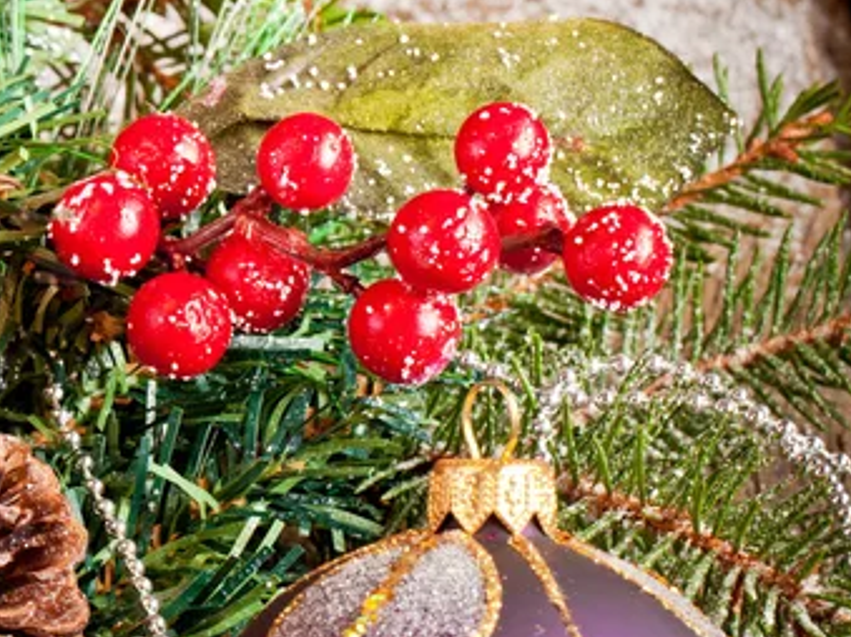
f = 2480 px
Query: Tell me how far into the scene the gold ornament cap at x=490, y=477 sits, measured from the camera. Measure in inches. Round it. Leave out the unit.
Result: 13
